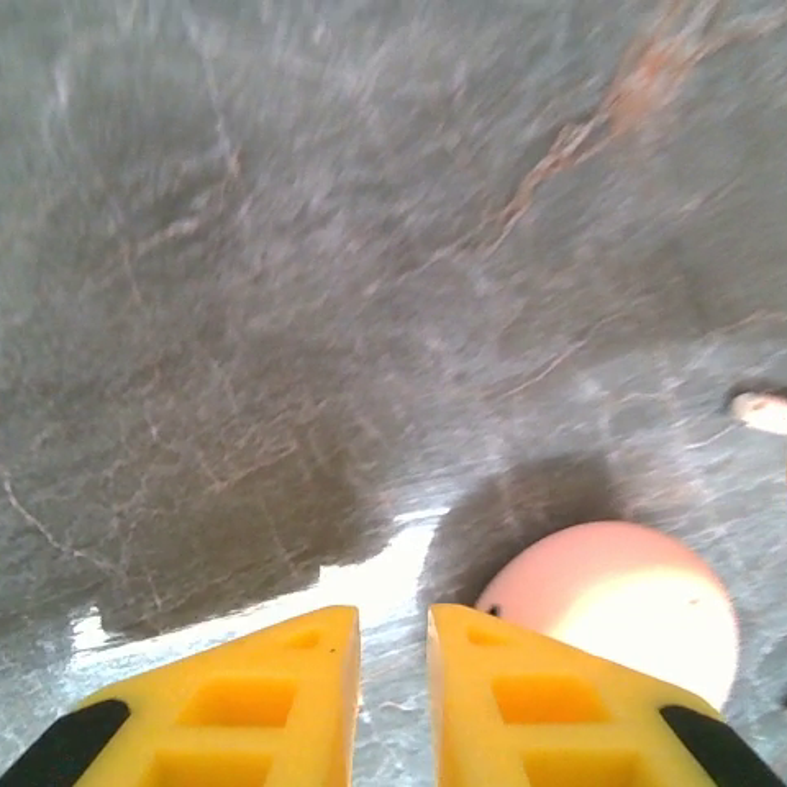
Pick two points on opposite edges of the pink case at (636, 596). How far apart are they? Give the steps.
Physical size ≈ 4.0 cm
Opposite edges: (523, 550), (738, 639)
Size in pixels = √((738 - 523)² + (639 - 550)²) = 233 px
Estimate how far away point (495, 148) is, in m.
0.092
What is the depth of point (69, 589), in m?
0.090
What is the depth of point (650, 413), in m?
0.114
